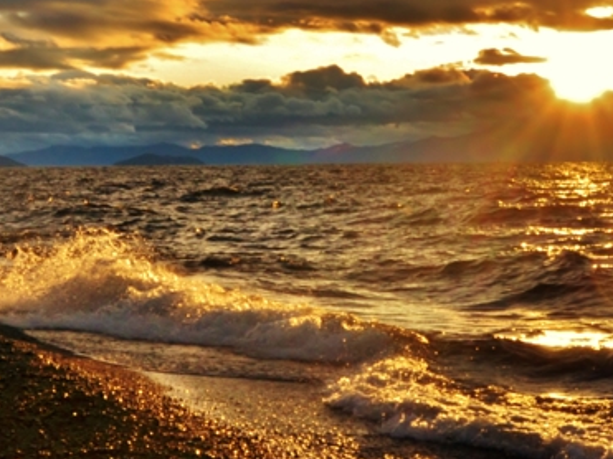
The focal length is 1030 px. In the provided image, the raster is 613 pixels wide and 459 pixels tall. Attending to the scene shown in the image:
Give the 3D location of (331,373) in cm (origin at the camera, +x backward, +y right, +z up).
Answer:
(-1688, 41, -238)

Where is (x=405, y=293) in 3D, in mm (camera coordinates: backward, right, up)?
(-28151, 2729, -1757)

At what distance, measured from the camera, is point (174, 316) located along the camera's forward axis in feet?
72.3

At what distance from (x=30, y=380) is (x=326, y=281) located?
1648cm

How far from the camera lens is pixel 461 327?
2186 centimetres

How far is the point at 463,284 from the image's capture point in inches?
1156

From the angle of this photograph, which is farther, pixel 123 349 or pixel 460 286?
pixel 460 286

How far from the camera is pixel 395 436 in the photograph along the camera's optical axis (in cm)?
1284

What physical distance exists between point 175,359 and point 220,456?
7422mm

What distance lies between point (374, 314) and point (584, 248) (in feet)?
50.7

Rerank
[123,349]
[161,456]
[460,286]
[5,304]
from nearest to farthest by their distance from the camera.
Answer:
[161,456]
[123,349]
[5,304]
[460,286]

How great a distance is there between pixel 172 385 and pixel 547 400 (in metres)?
5.66

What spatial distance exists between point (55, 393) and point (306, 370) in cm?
480

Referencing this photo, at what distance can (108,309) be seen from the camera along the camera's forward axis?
76.2 ft

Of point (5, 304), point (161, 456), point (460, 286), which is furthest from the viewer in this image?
point (460, 286)

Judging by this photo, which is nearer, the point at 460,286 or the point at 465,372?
the point at 465,372

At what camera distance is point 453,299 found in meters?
26.8

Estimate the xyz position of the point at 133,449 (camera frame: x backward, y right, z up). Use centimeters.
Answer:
(-1118, -187, -239)

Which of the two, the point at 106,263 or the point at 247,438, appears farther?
the point at 106,263

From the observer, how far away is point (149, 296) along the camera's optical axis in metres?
23.3

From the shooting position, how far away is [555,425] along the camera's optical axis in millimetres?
13159

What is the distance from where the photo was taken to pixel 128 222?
190ft

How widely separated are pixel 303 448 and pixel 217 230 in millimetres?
38512
